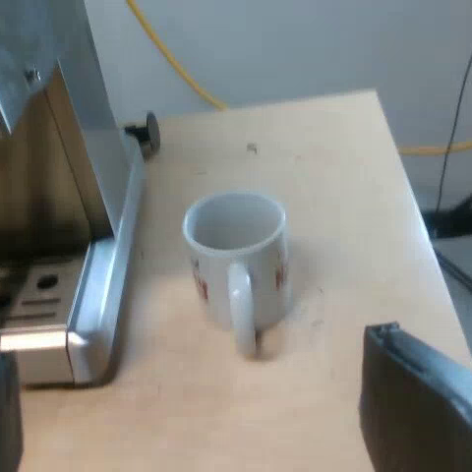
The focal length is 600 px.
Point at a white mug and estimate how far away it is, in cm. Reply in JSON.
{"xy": [236, 258], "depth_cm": 44.6}
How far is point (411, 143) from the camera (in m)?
1.391
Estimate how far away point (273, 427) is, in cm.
43.5
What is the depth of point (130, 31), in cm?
122.9
